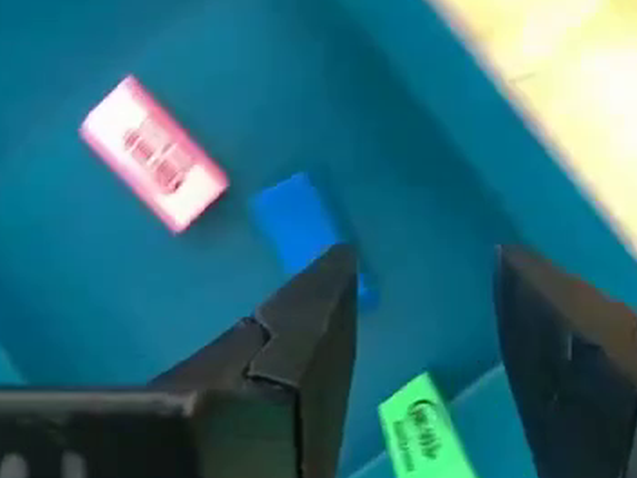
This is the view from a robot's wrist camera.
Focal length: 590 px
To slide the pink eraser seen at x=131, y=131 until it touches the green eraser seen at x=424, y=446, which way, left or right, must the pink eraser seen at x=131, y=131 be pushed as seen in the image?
Right
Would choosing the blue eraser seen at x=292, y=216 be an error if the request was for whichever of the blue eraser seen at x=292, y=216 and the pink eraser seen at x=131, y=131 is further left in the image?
Yes
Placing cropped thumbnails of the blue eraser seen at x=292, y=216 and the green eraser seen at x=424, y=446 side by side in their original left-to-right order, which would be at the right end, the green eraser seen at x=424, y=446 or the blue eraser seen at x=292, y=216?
The green eraser
